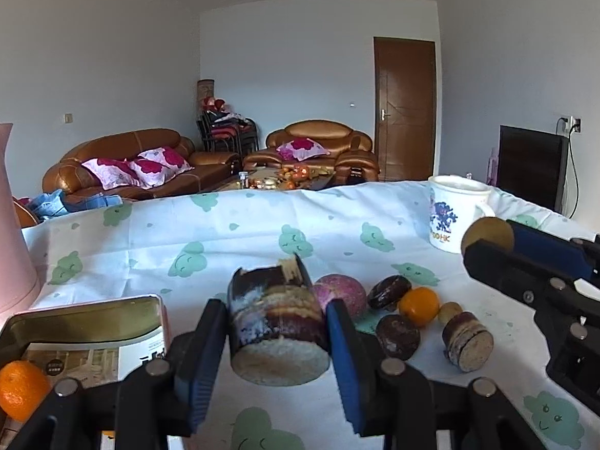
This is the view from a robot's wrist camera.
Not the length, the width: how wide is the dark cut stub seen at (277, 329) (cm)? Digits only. 3.4
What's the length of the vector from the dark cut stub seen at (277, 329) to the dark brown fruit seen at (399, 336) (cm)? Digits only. 16.1
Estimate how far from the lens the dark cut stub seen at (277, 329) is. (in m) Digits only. 0.099
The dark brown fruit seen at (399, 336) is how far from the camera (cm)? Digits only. 21.9
